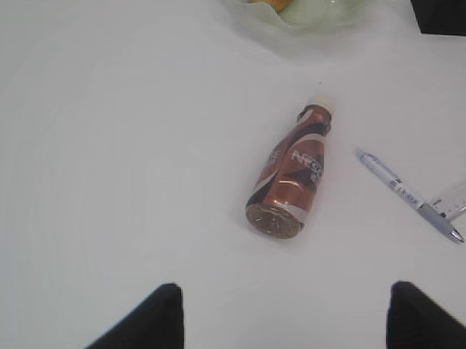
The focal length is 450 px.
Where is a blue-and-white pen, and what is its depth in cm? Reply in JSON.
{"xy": [367, 159], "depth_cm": 50.0}
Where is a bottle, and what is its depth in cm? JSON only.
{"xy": [278, 206], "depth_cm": 39.8}
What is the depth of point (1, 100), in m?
0.471
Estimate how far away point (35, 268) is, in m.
0.397
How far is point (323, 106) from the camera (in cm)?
48.2
